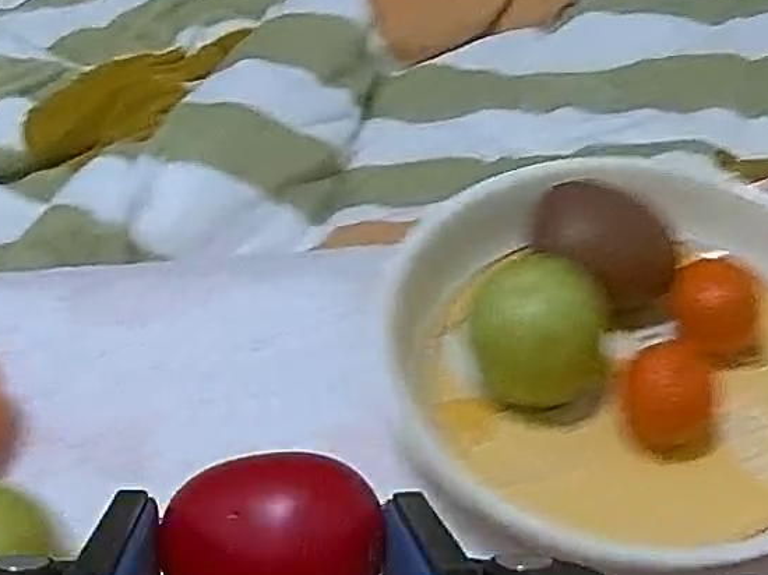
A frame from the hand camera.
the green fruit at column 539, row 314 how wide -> 4.7 cm
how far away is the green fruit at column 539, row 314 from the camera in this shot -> 34.5 cm
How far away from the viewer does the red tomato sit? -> 12.9 cm
